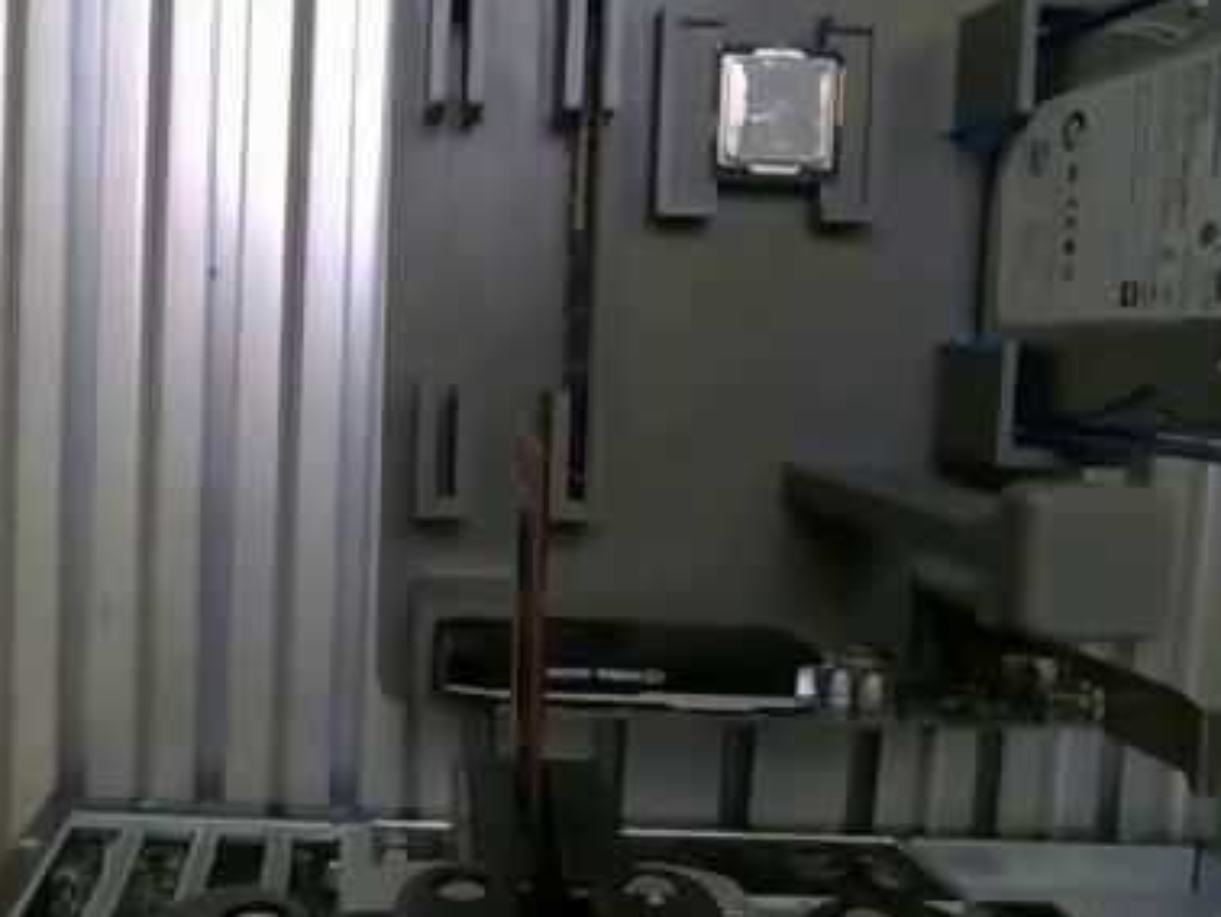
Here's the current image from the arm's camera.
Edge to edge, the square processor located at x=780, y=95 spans 3.4 centimeters.
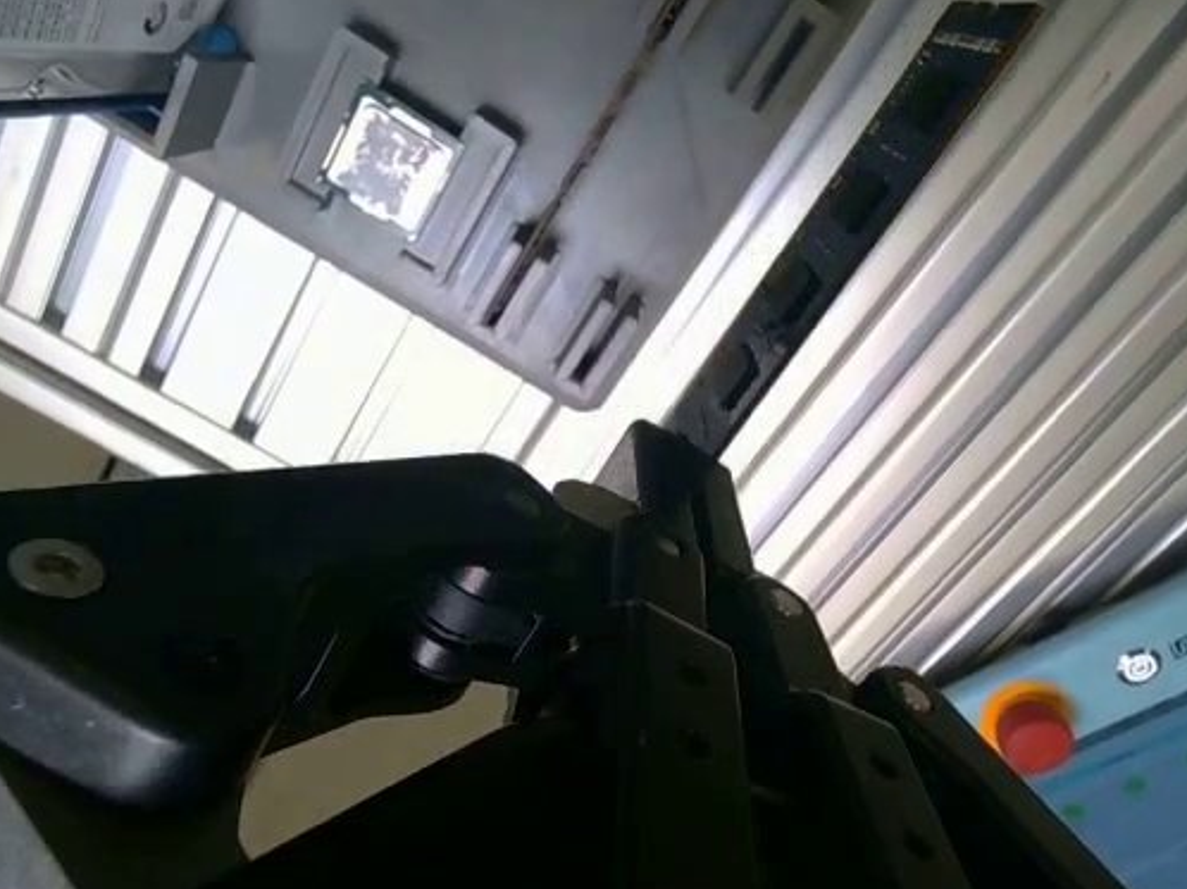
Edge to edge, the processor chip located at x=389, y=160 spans 3.7 centimeters.
